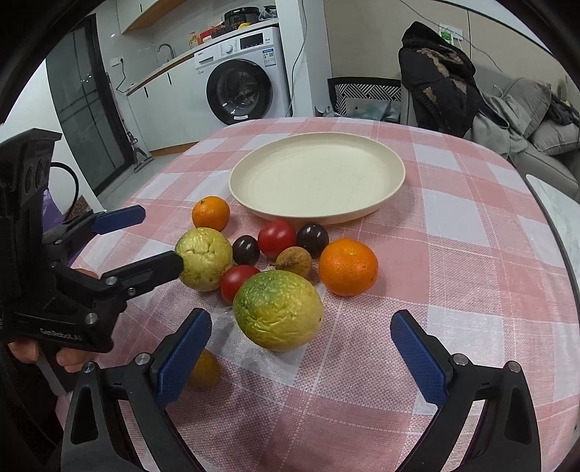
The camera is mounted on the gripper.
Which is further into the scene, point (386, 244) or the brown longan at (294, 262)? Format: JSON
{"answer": "point (386, 244)"}
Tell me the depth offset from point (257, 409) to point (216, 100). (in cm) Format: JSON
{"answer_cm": 99.0}
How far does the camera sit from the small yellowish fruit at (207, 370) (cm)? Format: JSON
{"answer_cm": 10.8}
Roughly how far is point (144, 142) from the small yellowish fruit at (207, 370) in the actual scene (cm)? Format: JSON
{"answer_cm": 261.9}
